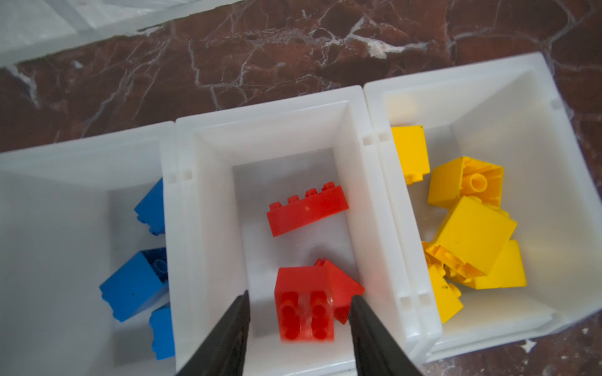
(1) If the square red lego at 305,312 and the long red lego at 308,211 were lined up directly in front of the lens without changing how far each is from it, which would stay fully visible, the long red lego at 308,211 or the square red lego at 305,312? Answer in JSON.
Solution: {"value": "the square red lego"}
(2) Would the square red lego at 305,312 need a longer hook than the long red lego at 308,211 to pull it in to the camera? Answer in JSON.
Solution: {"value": "no"}
